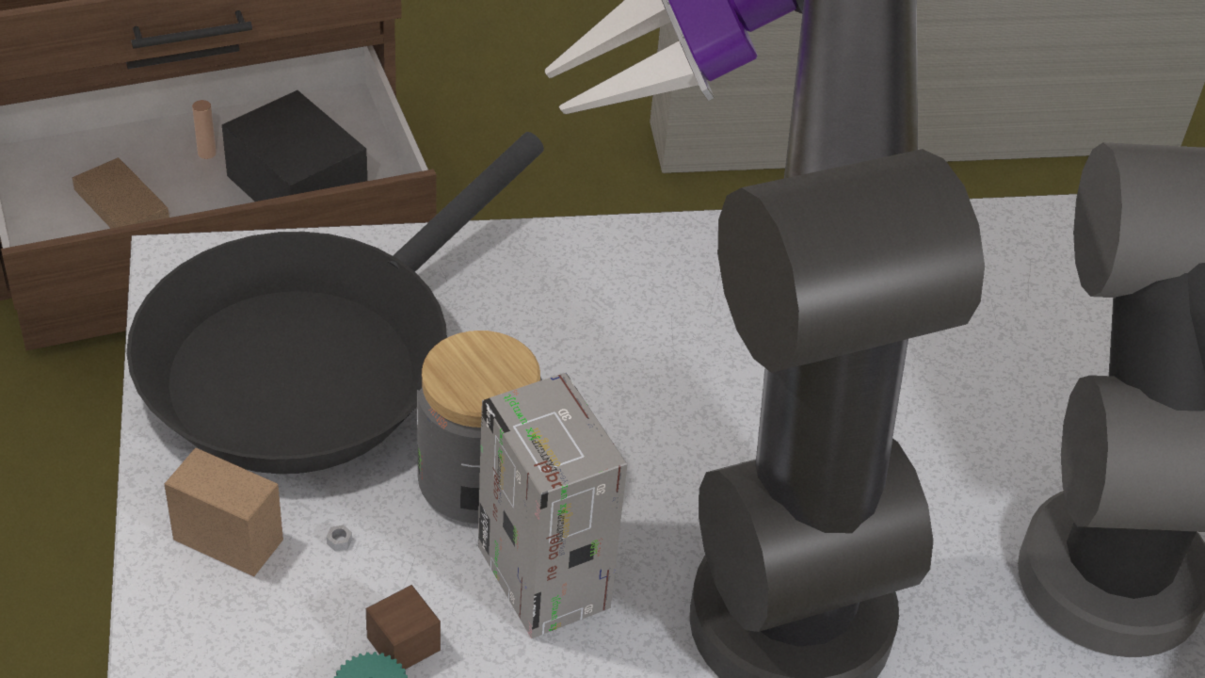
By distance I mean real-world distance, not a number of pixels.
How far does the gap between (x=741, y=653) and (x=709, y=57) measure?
0.500 meters

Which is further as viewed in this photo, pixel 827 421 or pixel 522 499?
pixel 522 499

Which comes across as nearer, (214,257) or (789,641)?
(789,641)

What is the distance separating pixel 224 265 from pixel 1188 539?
75.7 centimetres

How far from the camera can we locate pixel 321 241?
148.8 cm

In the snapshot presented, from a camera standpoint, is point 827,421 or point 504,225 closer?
point 827,421

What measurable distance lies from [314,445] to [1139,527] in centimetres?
59.4

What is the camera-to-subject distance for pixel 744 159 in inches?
116.09

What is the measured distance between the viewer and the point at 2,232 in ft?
7.528

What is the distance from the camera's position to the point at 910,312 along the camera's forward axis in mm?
1054

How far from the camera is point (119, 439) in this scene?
8.187ft

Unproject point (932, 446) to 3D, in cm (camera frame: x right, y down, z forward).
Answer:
(25.5, 8.3, 143.2)

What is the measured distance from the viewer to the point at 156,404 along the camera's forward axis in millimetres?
1368

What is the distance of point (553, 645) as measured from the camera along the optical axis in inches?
50.42

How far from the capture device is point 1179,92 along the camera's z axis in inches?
117.06

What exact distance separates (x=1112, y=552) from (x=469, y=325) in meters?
0.530

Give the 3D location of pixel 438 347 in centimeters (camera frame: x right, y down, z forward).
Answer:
(-11.6, 0.6, 130.6)
